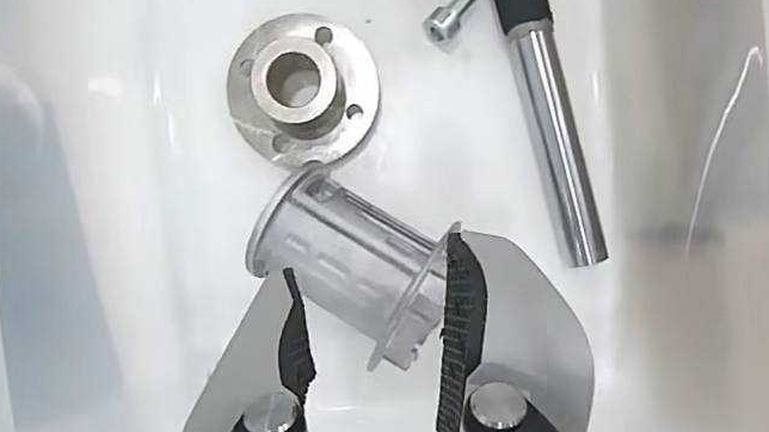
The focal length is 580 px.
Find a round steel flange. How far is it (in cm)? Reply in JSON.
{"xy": [303, 85], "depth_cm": 22.3}
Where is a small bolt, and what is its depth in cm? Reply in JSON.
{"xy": [441, 24], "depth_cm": 22.6}
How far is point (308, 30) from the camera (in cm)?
22.4
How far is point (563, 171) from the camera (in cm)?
23.0
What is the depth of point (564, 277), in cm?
23.4
